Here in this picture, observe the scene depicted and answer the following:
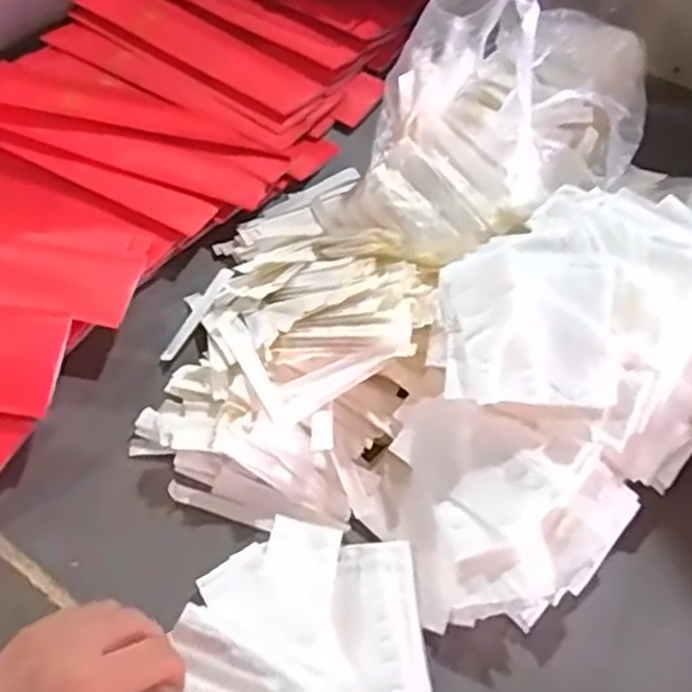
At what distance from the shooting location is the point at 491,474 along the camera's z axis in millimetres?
465

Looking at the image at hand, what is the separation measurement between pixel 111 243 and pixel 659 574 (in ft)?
1.472

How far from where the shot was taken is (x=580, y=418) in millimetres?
475

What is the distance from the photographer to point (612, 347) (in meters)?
0.459

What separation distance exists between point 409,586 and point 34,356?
0.921 feet

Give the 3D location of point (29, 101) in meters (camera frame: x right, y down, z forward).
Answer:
(-0.274, -0.212, 0.620)

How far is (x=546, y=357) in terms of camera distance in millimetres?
457

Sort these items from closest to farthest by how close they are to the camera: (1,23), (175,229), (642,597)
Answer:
(642,597) < (175,229) < (1,23)

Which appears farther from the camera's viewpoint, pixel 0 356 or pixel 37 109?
pixel 37 109

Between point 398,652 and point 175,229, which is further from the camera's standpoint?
point 175,229

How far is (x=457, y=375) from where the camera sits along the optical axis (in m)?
0.476

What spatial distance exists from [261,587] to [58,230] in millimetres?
307

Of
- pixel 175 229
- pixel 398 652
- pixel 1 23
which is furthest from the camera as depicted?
pixel 1 23

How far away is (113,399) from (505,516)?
275 millimetres

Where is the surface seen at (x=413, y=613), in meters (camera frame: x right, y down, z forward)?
(0.039, 0.159, 0.473)

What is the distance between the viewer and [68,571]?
471 mm

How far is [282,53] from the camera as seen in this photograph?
2.374ft

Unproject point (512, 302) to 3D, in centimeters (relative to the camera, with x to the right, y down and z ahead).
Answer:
(10.1, -2.8, 47.0)

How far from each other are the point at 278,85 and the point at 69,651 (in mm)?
523

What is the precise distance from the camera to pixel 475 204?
540 millimetres

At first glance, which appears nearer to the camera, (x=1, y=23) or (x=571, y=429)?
(x=571, y=429)

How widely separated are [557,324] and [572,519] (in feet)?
0.387

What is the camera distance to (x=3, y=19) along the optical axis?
0.676 m
